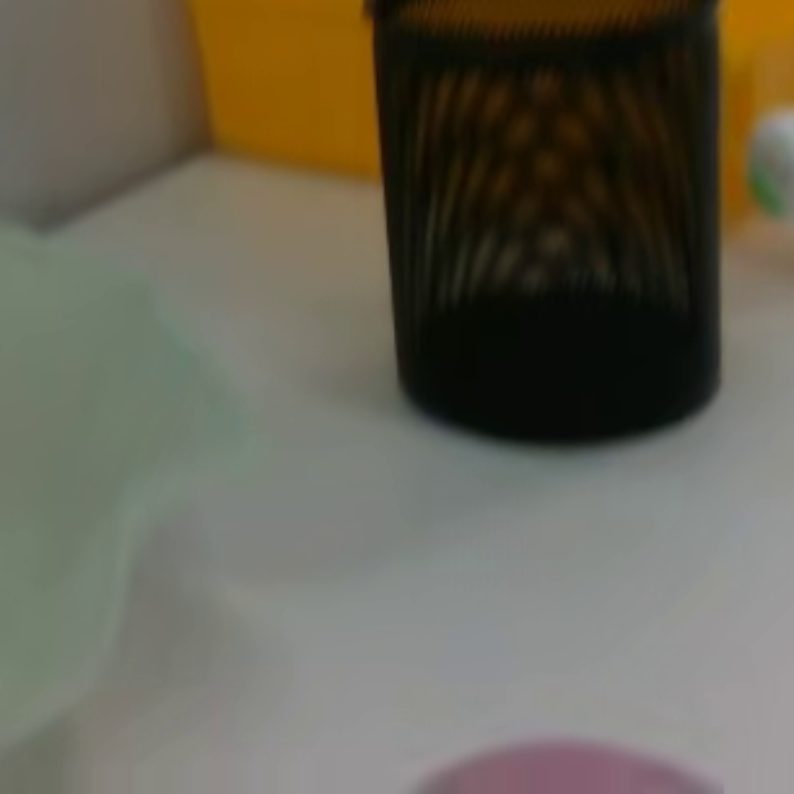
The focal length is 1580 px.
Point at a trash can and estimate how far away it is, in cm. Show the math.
Pixel: (546, 81)
Edge pixels: (388, 211), (716, 185)
Span in pixels = √((716 - 388)² + (211 - 185)²) = 329 px
Real span ≈ 7.5 cm
Depth = focal length × real span / span in pixels = 1580 × 7.5 / 329 = 36.0 cm
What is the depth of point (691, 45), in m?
0.344
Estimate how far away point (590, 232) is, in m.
0.356
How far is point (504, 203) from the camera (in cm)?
35.6
